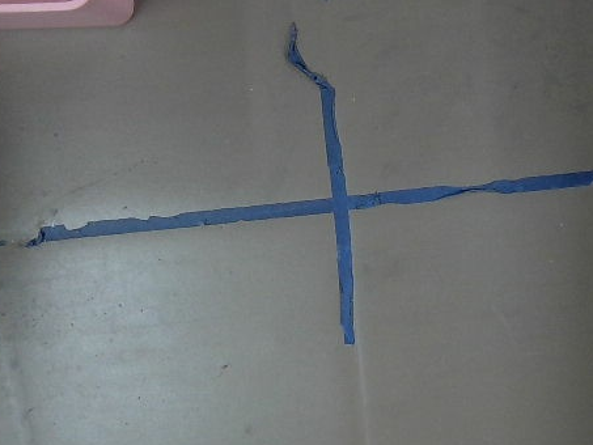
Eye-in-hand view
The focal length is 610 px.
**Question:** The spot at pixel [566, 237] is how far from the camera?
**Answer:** Approximately 421 mm

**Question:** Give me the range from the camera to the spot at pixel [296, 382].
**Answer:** Approximately 442 mm

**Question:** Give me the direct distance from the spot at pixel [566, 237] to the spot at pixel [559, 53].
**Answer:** Approximately 125 mm

